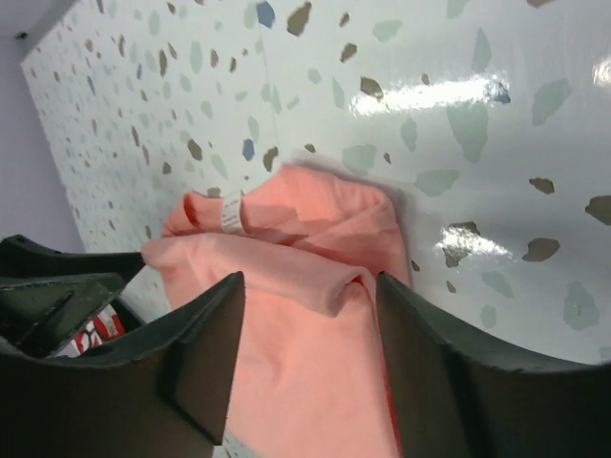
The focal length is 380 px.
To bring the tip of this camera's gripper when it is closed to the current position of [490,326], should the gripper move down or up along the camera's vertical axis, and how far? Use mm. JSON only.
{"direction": "down", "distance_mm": 23}

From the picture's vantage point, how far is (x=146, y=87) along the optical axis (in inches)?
12.59

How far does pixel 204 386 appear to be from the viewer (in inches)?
3.66

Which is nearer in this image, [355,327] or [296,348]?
[355,327]

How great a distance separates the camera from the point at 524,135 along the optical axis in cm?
13.4

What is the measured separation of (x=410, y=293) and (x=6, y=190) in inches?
29.26

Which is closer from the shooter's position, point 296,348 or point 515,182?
point 515,182

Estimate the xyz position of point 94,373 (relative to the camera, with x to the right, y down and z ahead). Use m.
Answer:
(-0.028, 0.018, 0.047)

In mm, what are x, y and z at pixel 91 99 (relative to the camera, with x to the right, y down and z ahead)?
(-252, -154, 422)

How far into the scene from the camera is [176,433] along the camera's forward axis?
0.247ft

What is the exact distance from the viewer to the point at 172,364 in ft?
0.237

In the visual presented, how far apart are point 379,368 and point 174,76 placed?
0.252 meters

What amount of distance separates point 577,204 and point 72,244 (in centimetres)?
78.2

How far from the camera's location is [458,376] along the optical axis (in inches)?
2.55

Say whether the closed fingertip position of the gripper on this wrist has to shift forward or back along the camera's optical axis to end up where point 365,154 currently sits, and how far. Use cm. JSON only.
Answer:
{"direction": "forward", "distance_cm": 3.6}

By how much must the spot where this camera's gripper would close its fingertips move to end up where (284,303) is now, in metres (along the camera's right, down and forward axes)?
(-0.016, 0.024, 0.081)

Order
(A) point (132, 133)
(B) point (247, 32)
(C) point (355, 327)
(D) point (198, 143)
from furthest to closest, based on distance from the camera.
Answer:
(A) point (132, 133) → (D) point (198, 143) → (B) point (247, 32) → (C) point (355, 327)

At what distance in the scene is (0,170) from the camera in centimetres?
60.9

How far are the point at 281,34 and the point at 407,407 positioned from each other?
185 mm

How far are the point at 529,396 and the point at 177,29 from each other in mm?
296

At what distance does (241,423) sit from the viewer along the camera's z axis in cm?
30.5

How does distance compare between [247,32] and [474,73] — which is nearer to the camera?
[474,73]

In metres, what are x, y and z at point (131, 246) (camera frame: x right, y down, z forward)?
(-0.238, 0.015, 0.489)

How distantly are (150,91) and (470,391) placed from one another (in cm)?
33.9

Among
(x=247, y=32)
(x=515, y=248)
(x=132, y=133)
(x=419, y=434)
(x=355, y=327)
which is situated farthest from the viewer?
(x=132, y=133)

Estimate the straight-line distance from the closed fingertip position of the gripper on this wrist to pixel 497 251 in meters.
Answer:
0.079

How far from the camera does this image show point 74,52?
410 millimetres
